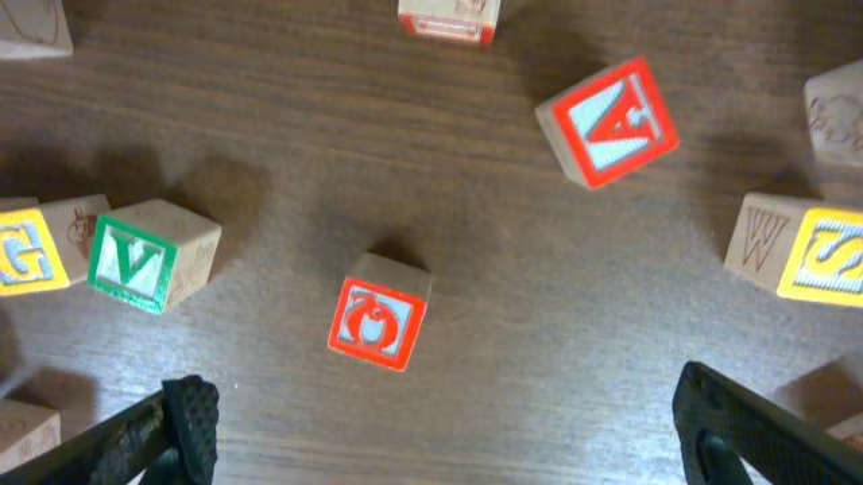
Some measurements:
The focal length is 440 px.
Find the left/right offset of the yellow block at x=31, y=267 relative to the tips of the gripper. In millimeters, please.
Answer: 150 mm left
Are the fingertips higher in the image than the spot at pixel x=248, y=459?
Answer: yes
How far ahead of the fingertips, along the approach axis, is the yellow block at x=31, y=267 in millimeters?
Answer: 71 mm
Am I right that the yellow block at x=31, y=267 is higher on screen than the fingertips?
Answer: yes
